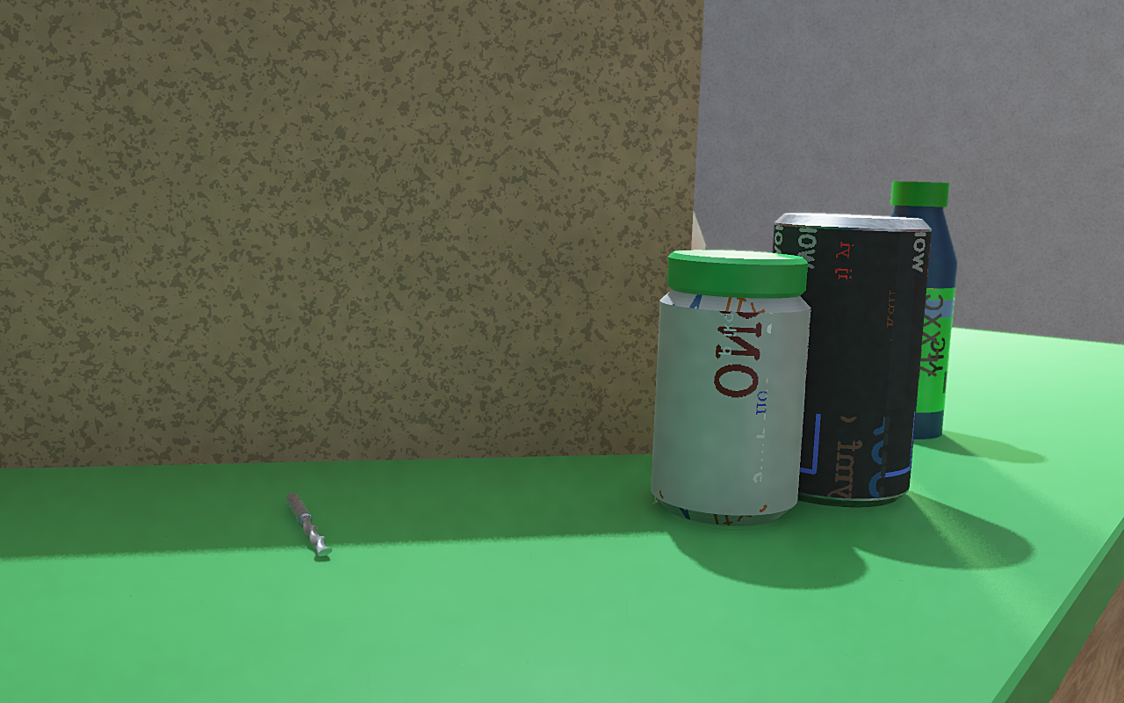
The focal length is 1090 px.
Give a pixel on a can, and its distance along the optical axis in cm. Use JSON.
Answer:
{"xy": [859, 352], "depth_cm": 44.9}

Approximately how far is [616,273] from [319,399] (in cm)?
15.2

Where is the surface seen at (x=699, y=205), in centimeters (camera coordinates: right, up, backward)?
(63.9, 68.0, -506.6)

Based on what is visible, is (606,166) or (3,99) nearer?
(3,99)

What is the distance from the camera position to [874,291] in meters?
0.445

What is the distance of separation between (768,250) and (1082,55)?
1.505 meters

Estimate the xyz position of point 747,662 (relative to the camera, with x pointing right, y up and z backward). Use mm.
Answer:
(52, -87, -306)

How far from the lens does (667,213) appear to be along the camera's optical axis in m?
0.527

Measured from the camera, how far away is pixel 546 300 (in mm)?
520

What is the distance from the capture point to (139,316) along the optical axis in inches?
18.86

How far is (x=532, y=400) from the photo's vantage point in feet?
1.724

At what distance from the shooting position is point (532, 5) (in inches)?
19.56

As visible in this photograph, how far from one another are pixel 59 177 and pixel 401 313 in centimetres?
15.6

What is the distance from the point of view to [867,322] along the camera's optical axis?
0.447 m

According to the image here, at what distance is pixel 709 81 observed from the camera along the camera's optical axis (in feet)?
16.295

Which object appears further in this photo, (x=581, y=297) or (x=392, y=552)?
(x=581, y=297)

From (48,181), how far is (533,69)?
0.710 feet
